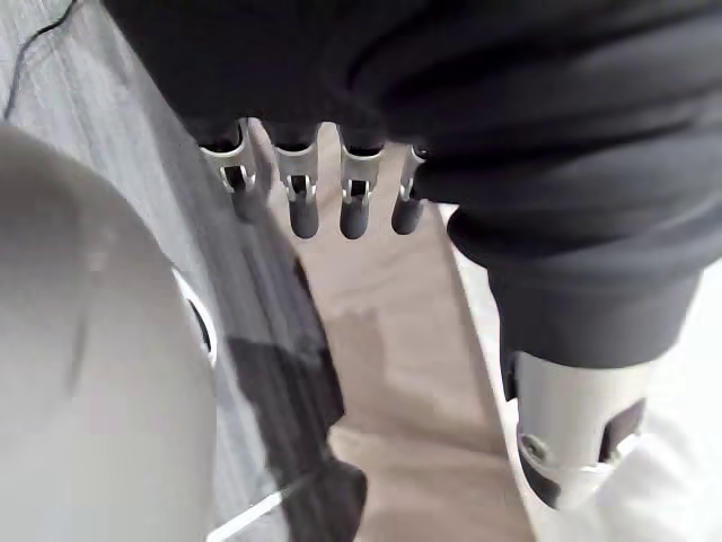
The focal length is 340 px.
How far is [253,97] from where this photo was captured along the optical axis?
8.2cm

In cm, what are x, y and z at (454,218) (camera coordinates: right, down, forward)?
(2.0, -1.5, 8.1)

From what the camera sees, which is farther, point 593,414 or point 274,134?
point 274,134

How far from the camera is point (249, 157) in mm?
139

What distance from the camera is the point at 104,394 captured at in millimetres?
170

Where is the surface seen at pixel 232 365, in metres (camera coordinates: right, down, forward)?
(-0.253, 0.154, 0.629)

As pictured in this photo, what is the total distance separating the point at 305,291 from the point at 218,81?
25.82 inches

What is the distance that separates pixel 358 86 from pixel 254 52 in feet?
0.072

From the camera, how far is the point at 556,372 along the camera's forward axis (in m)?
0.078

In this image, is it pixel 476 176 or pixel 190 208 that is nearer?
pixel 476 176

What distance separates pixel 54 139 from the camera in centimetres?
55.1

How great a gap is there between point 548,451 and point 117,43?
86.7cm

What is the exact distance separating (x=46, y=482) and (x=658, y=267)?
218mm

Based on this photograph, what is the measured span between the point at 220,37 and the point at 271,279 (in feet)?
2.102

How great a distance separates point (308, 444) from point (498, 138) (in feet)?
2.398

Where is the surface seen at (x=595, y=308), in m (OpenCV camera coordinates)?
(0.042, 0.005, 0.064)

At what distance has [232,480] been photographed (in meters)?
0.605

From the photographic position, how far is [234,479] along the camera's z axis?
60.7 centimetres

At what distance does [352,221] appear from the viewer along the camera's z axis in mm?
183

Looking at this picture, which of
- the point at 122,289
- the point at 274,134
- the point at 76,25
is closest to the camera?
the point at 274,134

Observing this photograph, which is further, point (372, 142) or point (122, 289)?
point (122, 289)

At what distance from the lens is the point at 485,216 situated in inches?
2.65

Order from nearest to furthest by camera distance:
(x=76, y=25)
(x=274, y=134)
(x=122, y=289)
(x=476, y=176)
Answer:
1. (x=476, y=176)
2. (x=274, y=134)
3. (x=122, y=289)
4. (x=76, y=25)
